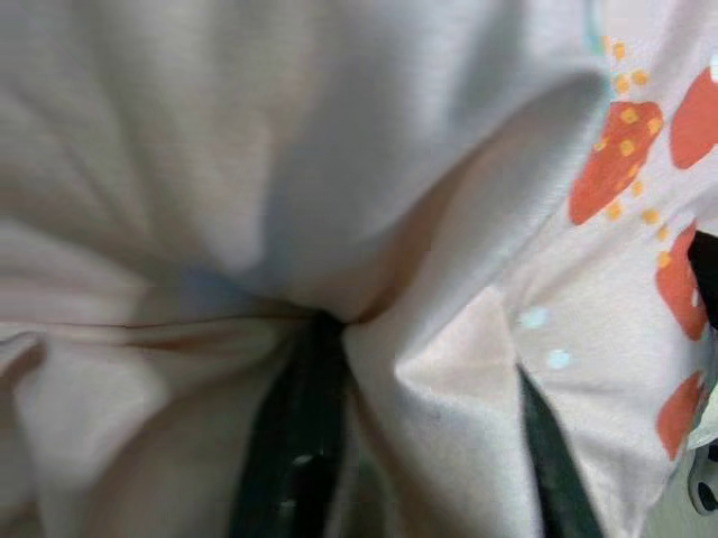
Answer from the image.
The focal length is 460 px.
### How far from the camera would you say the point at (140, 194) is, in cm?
Approx. 6.8 centimeters

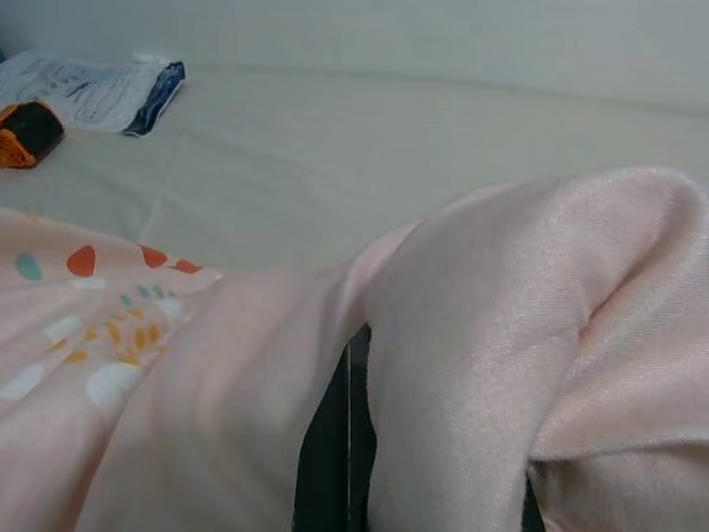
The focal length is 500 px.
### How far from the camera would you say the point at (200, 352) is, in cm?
Approx. 13.2 centimeters

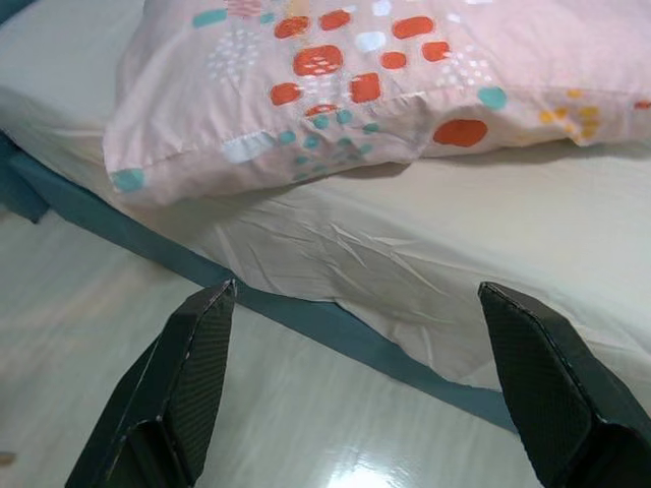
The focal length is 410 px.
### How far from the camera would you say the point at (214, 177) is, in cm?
Approx. 41.8 centimeters

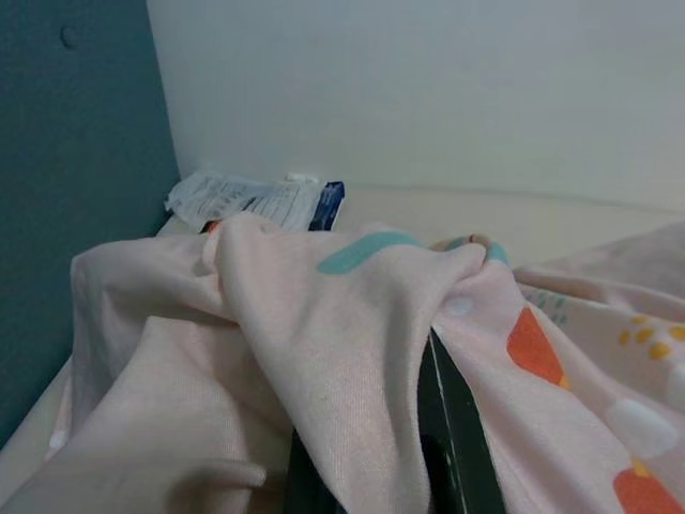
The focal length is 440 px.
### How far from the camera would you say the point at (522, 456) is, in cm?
Approx. 8.9 centimeters

